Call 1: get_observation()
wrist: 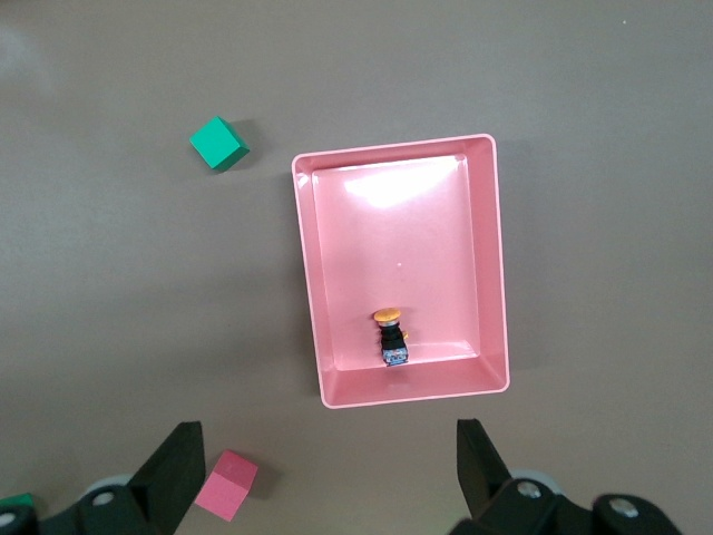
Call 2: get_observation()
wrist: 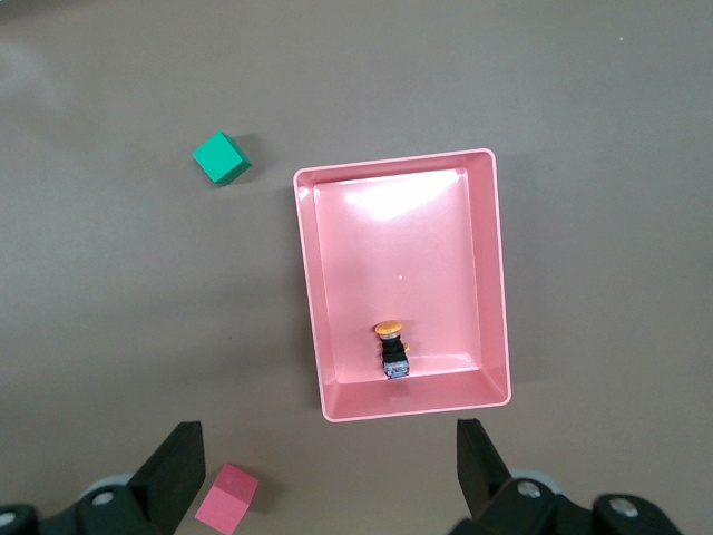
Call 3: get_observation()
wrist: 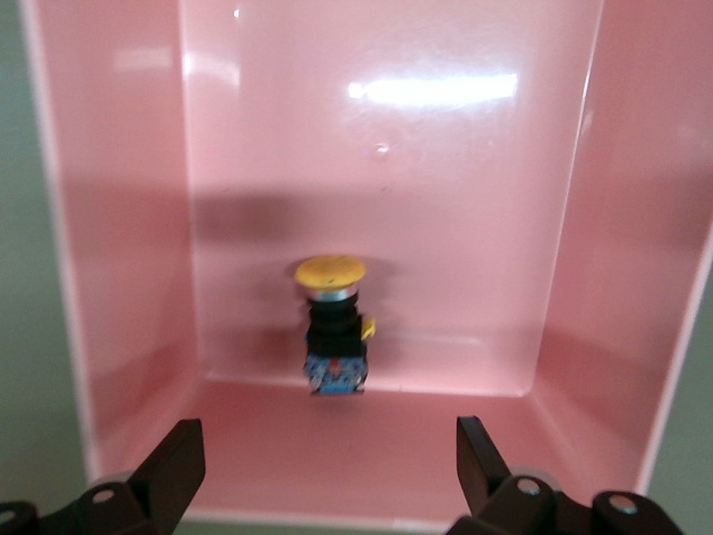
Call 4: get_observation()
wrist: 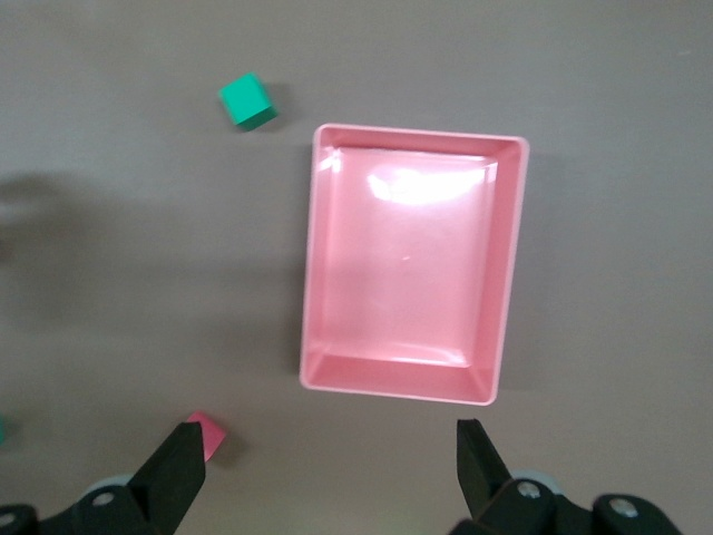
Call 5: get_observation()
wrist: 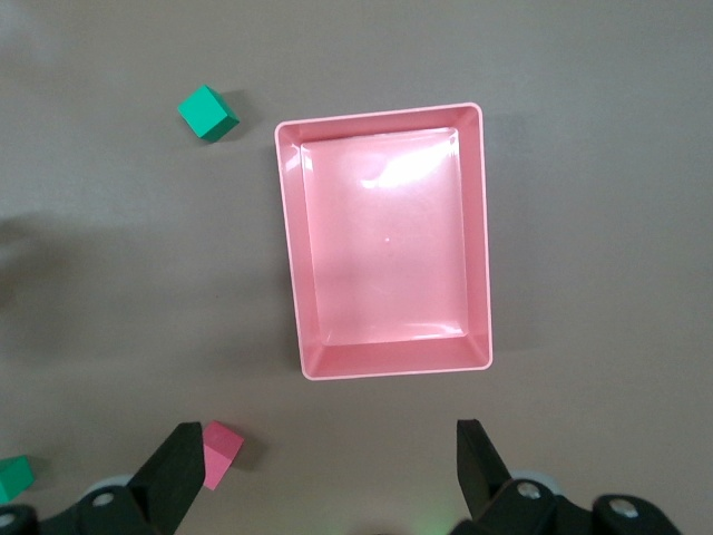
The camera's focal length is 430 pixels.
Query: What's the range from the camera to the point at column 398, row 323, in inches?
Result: about 25.1 inches
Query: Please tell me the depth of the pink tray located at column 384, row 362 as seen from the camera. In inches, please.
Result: about 22.6 inches
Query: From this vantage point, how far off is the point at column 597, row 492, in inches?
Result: about 26.1 inches
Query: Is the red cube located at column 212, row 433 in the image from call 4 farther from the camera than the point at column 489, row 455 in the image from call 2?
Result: yes
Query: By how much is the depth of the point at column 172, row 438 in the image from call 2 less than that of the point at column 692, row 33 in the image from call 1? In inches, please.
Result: 17.2 inches
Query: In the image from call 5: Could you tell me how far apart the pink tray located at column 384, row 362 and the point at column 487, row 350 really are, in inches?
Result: about 5.3 inches
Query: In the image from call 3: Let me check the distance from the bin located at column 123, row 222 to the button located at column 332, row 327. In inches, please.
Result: about 4.7 inches
